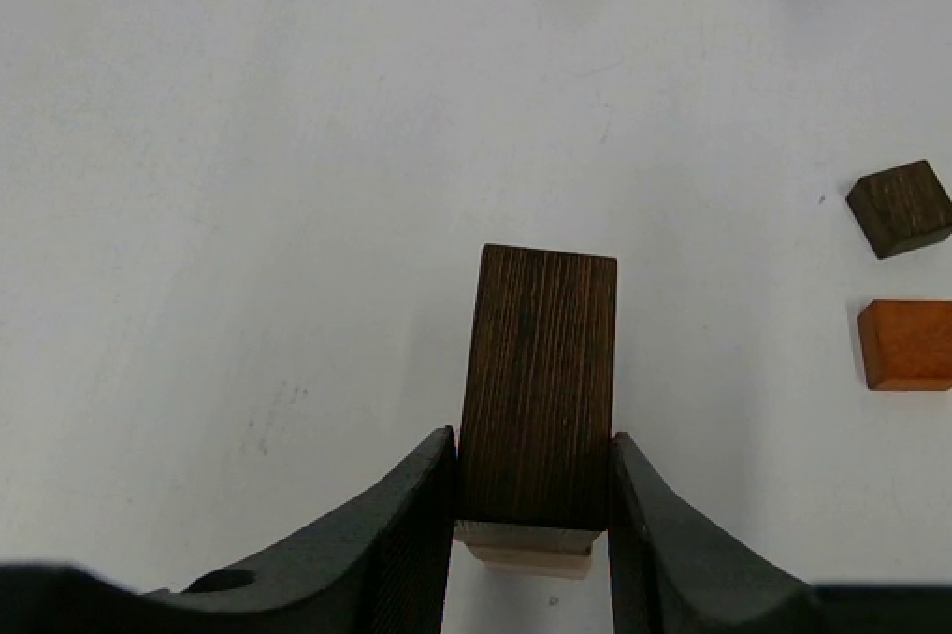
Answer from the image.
Planning a pinch grasp: is the dark brown block at (902, 206) narrower than the 2 cm finger gap? (yes/no) No
how far apart the reddish-brown block at (909, 339) and the dark brown block at (902, 206)
Round it. 5 cm
What distance separates the reddish-brown block at (909, 339) from the camera? Round it. 25 cm
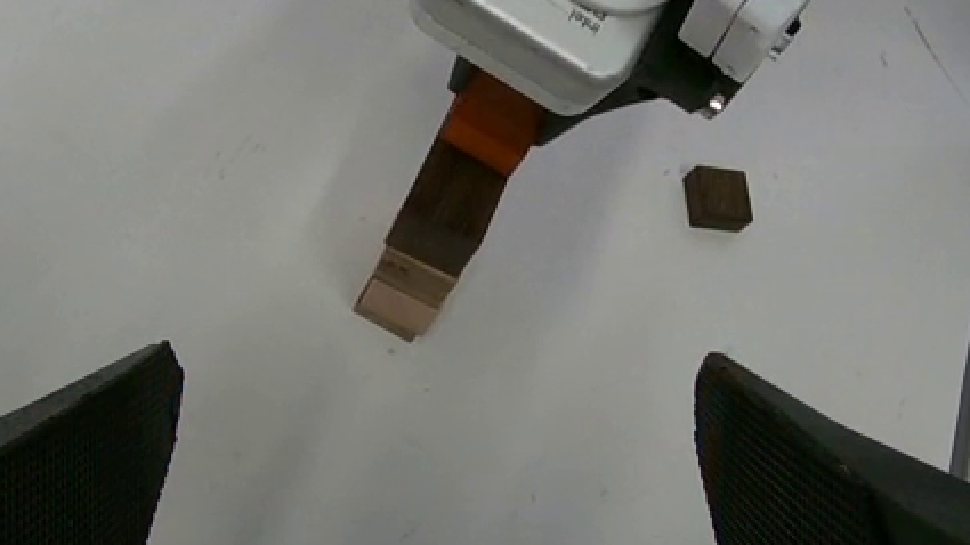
What distance separates the dark brown block at (715, 192) from the camera? Round it. 46 cm
